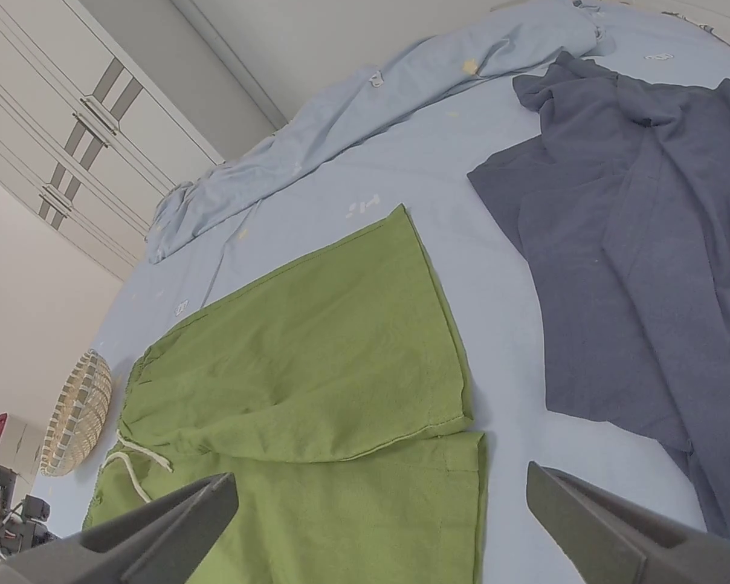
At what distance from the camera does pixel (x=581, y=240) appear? around 20.5 cm
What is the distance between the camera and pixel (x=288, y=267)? around 40.7 cm
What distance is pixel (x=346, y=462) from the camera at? around 19.8 cm
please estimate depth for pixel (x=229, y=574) around 17.5 cm
